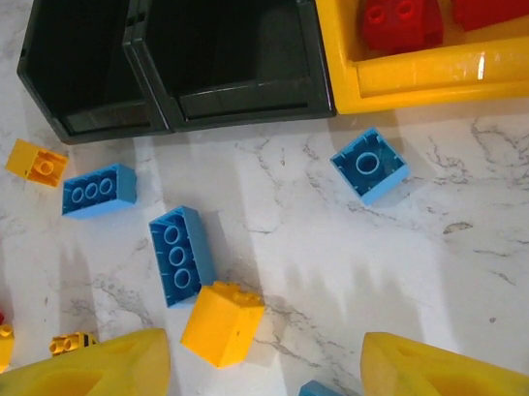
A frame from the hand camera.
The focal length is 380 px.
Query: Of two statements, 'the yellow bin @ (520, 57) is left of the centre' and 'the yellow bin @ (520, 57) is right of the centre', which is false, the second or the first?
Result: The first.
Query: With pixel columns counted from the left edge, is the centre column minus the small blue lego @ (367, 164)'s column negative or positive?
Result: Negative.
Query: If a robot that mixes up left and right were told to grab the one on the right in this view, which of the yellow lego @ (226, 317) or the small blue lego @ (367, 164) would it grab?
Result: The yellow lego.
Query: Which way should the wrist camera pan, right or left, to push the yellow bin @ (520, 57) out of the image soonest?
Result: Left.
